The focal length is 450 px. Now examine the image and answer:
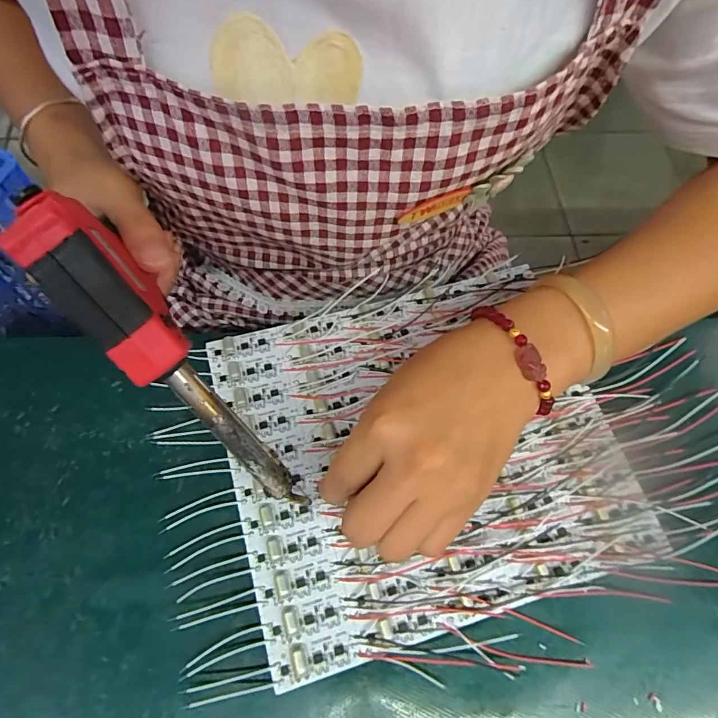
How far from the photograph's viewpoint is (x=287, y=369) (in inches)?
11.44

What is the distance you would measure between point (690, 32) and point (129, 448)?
1.175 ft

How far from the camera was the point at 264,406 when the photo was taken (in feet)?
0.92

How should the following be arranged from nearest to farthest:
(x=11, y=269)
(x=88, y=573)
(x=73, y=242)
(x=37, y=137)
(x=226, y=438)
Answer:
(x=73, y=242), (x=226, y=438), (x=88, y=573), (x=37, y=137), (x=11, y=269)

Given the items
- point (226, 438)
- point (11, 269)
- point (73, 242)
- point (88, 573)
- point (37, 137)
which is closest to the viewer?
point (73, 242)

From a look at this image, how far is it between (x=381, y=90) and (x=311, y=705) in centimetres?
29.6

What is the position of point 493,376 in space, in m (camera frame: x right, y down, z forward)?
(0.063, 0.008, 0.216)

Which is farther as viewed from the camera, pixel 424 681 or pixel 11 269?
pixel 11 269

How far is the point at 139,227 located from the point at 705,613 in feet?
1.22

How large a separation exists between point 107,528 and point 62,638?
0.05 meters

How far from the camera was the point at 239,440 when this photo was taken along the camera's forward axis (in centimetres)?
21.9

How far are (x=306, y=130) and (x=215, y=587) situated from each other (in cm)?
23.2

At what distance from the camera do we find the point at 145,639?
23.1 centimetres

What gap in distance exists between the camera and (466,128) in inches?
7.70

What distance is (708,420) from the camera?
0.30m

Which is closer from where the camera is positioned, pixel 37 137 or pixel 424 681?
pixel 424 681

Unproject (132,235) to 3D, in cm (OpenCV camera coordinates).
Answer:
(-11.5, -6.3, 22.4)

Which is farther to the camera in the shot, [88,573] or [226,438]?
[88,573]

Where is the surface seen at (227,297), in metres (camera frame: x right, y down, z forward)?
(-0.111, -0.052, 0.377)

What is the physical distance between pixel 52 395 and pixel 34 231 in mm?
142

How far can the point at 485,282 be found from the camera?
322 millimetres

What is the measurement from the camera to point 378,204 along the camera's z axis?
231mm

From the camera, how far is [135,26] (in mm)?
176
